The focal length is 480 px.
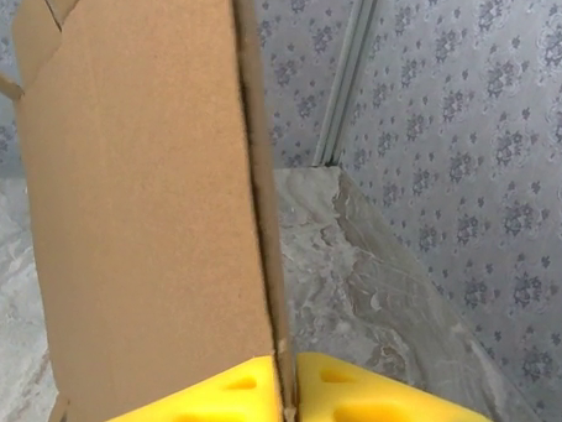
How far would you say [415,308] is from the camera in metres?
0.661

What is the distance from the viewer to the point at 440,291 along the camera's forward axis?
714 mm

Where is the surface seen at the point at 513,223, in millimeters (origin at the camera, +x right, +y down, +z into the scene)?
(286, 15, 589)

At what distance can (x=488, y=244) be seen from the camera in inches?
24.69

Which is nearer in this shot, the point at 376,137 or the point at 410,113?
the point at 410,113

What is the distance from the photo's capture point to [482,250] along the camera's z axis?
2.097ft

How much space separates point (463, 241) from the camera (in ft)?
2.196

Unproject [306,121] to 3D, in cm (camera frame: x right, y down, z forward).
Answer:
(5.0, -17.4, 93.5)

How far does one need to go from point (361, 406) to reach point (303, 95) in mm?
860

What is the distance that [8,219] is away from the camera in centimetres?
65.7

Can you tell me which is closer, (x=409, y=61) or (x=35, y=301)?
(x=35, y=301)

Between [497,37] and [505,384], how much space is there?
0.425 meters

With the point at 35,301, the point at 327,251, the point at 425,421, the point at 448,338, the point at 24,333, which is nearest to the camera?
the point at 425,421

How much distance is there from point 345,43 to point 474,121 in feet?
1.041

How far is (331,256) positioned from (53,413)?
1.352ft

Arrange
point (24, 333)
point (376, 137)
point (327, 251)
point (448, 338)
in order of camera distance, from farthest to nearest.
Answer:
point (376, 137) → point (327, 251) → point (448, 338) → point (24, 333)

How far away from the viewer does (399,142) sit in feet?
2.585

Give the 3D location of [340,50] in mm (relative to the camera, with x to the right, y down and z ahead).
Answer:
(107, -291, 861)

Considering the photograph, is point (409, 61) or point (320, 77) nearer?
point (409, 61)

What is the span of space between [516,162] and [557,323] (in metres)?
0.191

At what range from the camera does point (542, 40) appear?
531mm

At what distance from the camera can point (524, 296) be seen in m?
0.582

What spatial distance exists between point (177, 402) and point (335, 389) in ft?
0.080
